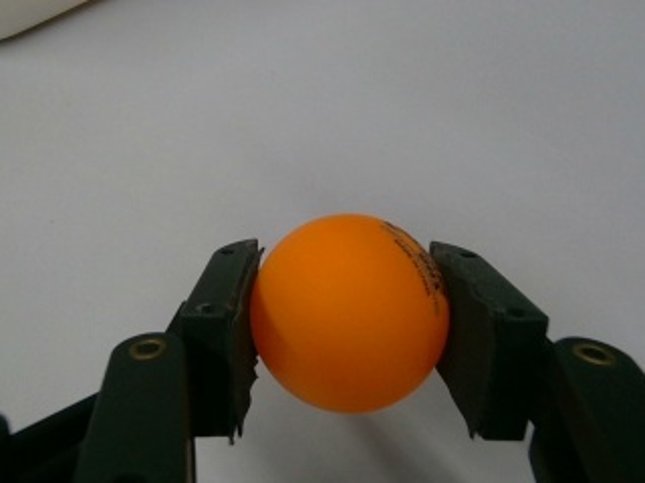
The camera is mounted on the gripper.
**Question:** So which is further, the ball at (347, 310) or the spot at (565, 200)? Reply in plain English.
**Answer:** The spot at (565, 200), it's more distant.

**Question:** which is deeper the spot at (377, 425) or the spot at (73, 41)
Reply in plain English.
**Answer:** That's the spot at (73, 41).

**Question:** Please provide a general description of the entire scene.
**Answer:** An orange ball with dark printed markings is held between the two dark jaws of a gripper. The background is a plain, pale grey surface. Part of a pale object is visible in the upper left corner.

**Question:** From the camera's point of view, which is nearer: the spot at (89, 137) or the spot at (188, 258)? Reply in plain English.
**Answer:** The spot at (188, 258), it seems.

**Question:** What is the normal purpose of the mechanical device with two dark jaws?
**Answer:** Gripping and holding objects.

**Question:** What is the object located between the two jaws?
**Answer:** An orange ball.

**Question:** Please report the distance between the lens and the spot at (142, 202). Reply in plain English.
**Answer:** Close to 18.0 centimetres.

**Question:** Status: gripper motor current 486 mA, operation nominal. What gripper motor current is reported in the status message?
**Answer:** The reported gripper motor current is 486 mA.

